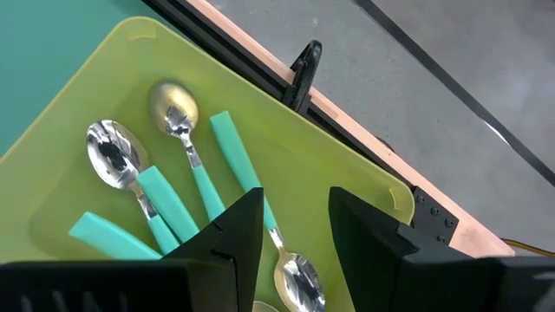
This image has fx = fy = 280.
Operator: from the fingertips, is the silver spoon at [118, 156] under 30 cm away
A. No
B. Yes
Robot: B.
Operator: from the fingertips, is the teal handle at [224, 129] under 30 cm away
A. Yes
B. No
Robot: A.
